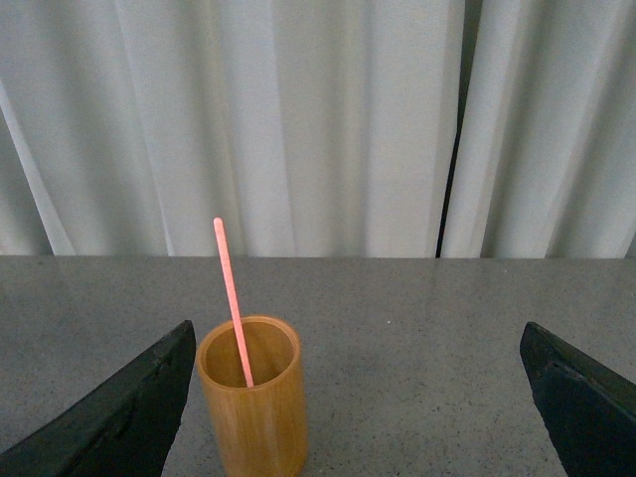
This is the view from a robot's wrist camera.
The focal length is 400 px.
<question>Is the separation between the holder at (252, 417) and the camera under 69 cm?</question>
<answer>Yes.</answer>
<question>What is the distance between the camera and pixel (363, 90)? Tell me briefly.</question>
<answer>55.3 cm from the camera.</answer>
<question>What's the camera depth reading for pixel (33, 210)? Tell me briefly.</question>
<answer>Close to 64.9 cm.</answer>
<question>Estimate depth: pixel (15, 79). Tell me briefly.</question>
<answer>52.4 cm from the camera.</answer>
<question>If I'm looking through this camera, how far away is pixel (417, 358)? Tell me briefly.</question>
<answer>Maybe 46.1 cm.</answer>
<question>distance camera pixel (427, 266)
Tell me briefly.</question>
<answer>I'd say 62.5 cm.</answer>
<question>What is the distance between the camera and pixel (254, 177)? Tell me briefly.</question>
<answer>About 59.6 cm from the camera.</answer>
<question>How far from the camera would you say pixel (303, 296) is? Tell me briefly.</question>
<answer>It's roughly 56.4 cm from the lens.</answer>
